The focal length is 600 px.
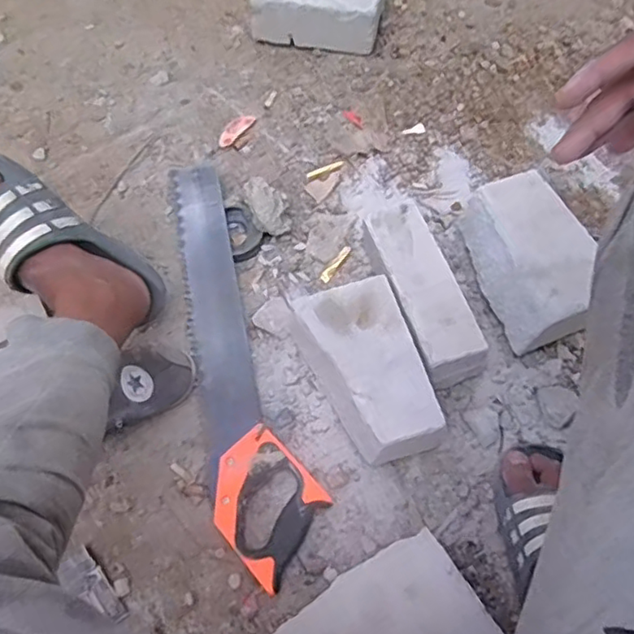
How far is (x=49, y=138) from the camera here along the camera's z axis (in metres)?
0.947

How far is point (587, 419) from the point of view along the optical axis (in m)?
0.358

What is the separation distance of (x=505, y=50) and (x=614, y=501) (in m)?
0.867

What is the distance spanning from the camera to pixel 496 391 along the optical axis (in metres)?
0.729

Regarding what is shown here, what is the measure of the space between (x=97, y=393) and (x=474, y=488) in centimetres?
42.4

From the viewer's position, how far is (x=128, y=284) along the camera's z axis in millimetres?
668

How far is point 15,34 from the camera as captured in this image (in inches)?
42.05

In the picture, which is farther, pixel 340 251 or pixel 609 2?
pixel 609 2

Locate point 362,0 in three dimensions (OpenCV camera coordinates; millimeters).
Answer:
(71, -498, 955)

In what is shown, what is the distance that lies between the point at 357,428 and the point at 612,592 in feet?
1.164

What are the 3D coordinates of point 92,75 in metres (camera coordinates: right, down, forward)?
(-0.377, -0.404, 1.010)

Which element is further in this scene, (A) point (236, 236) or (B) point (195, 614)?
(A) point (236, 236)

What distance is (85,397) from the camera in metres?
0.476

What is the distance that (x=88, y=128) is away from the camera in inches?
37.62

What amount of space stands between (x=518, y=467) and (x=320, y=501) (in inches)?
8.56

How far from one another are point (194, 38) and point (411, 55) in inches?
14.85

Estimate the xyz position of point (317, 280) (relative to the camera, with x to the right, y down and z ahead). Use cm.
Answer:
(0.0, -4.9, 81.4)

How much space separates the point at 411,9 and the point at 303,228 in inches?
19.87

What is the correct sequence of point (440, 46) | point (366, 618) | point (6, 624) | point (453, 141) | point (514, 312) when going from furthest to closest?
point (440, 46) > point (453, 141) > point (514, 312) > point (366, 618) > point (6, 624)

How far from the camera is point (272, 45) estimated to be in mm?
1029

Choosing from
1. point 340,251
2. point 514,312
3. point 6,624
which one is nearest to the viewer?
point 6,624

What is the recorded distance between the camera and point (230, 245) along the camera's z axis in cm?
81.8

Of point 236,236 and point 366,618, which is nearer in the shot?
point 366,618
